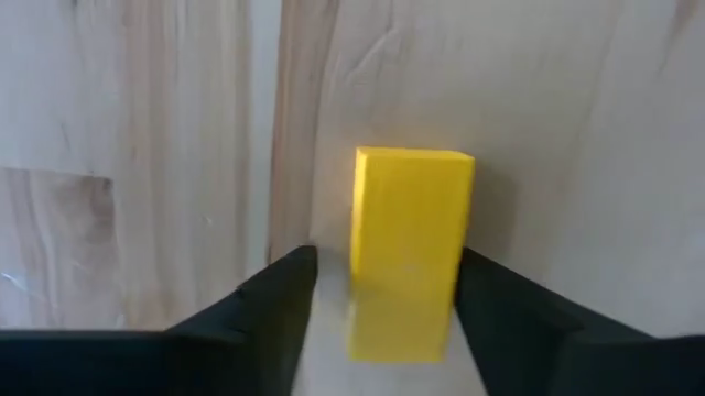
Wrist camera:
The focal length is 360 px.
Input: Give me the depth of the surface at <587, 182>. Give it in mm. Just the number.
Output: 99
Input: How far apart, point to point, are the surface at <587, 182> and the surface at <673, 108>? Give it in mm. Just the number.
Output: 28
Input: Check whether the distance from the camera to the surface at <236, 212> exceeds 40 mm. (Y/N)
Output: Y
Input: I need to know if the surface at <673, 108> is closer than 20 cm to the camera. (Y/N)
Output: Y
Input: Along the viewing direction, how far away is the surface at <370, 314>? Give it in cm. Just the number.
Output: 9.0
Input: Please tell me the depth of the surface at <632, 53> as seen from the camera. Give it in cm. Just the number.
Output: 8.9
